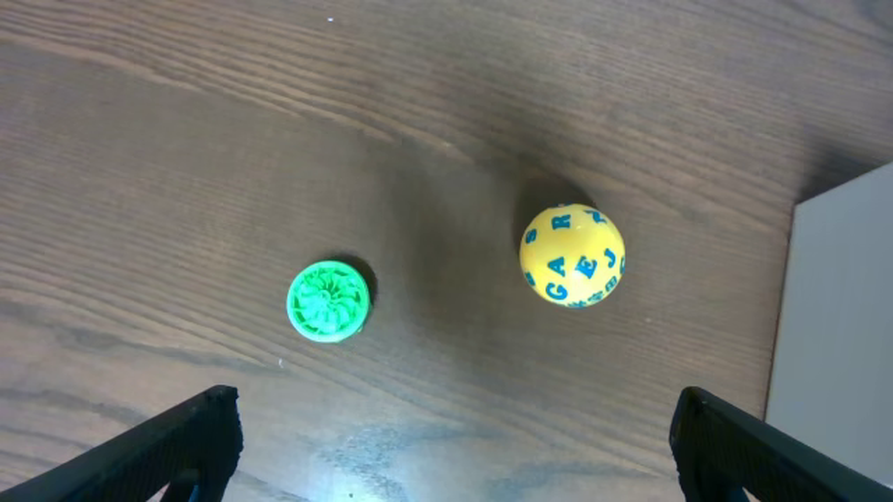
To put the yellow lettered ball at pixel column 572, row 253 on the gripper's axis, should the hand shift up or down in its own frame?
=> down
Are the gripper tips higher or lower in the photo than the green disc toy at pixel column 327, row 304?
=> lower
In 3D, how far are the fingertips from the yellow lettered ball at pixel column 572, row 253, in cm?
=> 18.4 cm
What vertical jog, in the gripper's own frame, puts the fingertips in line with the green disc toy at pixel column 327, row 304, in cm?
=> down: 8.4 cm
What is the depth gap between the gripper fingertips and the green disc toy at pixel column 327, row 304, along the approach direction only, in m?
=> 0.171 m
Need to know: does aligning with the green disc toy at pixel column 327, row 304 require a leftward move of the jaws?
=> yes
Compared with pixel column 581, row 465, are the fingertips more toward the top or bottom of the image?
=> top
